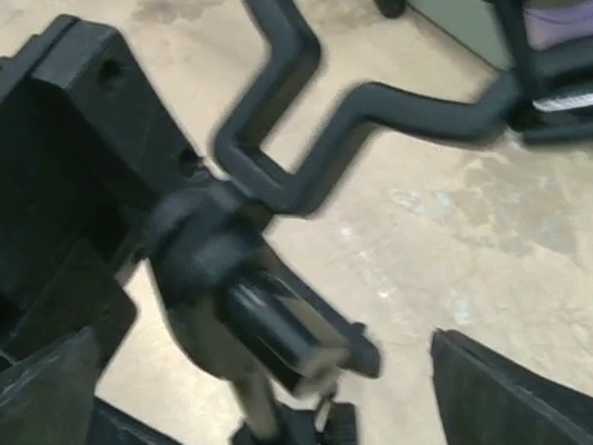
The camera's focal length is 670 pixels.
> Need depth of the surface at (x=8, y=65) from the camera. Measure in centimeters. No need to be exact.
15
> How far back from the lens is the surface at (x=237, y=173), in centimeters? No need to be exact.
10
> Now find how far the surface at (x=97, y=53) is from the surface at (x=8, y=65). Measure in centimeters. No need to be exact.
2
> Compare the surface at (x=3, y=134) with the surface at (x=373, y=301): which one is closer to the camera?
surface at (x=3, y=134)
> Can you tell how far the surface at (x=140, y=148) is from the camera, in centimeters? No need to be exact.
16
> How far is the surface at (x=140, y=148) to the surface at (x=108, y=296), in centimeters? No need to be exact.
6
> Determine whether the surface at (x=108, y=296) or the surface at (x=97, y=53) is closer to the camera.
surface at (x=97, y=53)
